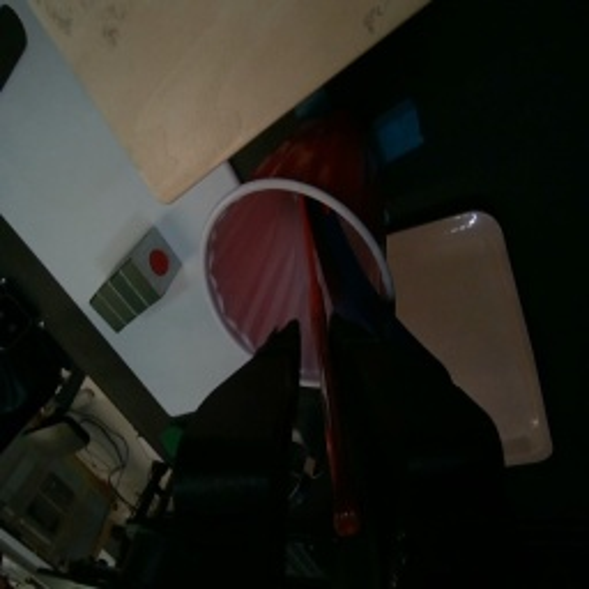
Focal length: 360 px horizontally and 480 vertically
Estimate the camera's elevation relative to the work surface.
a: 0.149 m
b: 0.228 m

b

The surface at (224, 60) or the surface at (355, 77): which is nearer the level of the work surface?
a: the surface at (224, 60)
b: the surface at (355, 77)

b

